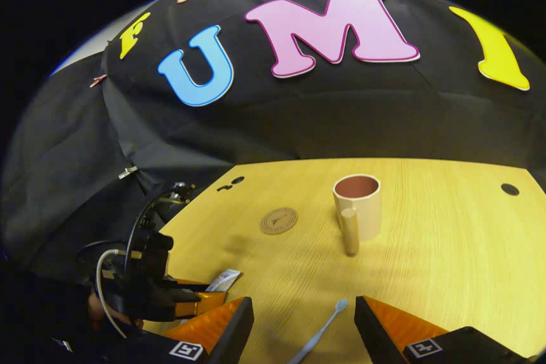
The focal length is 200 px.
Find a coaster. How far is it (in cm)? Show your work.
Position in the image: (278, 220)
Edges: (260, 230), (296, 212)
Apparent size = √((296 - 260)² + (230 - 212)²) = 40 px
Actual size ≈ 9.1 cm
Distance from the camera = focal length × actual size / apparent size = 200 × 9.1 / 40 = 45.5 cm
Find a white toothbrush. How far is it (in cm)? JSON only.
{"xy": [295, 360], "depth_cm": 19.2}
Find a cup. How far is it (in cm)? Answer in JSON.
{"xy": [357, 188], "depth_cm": 34.7}
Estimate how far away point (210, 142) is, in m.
0.712
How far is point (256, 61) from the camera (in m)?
0.378
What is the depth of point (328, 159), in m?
0.625
